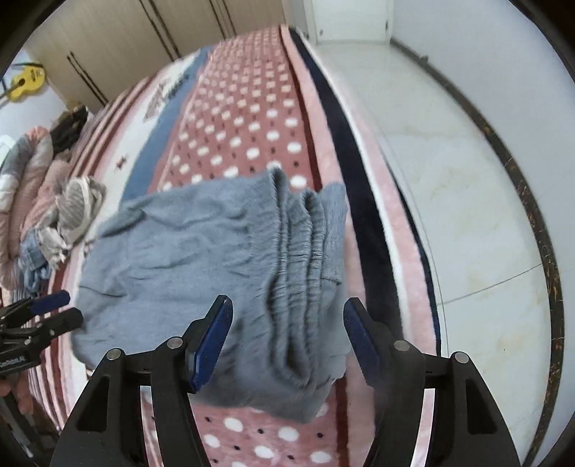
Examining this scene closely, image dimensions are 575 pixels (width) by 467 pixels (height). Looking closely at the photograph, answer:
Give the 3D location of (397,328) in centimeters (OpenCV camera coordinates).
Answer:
(10.2, 7.6, 17.4)

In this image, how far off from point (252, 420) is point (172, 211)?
22.9cm

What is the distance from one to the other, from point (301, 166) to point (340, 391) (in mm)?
249

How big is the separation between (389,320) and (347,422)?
104mm

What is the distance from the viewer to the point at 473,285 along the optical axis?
56.4cm

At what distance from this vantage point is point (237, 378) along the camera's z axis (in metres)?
0.14

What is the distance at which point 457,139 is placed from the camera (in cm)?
83.2

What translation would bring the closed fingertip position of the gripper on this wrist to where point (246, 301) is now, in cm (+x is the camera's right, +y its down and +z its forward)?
(-3.2, 0.8, 4.0)

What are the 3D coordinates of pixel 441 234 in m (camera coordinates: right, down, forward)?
(0.560, -0.038, 0.657)

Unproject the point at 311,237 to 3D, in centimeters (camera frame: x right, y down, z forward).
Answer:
(2.1, -0.6, 18.1)

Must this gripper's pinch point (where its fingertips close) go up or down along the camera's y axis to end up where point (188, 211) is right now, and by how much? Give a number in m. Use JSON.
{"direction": "up", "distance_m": 0.070}

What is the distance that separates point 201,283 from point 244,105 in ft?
1.09

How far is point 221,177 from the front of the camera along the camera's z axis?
0.920 feet

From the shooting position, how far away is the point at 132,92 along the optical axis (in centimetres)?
63.0

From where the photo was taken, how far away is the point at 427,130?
883 millimetres

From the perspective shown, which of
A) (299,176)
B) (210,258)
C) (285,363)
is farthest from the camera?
(299,176)

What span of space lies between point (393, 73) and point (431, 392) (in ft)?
6.13

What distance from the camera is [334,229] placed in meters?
0.19

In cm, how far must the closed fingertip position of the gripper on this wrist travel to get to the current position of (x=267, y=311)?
3.6

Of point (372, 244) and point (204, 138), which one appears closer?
point (372, 244)

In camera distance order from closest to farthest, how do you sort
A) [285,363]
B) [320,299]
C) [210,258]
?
[285,363], [320,299], [210,258]

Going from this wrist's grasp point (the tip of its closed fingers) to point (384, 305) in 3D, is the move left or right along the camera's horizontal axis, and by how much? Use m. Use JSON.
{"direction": "right", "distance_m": 0.089}

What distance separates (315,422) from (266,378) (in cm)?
7.8

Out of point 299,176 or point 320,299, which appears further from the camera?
point 299,176

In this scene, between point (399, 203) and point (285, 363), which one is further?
point (399, 203)

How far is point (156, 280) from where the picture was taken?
0.649 ft

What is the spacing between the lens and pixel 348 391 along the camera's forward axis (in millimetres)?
159
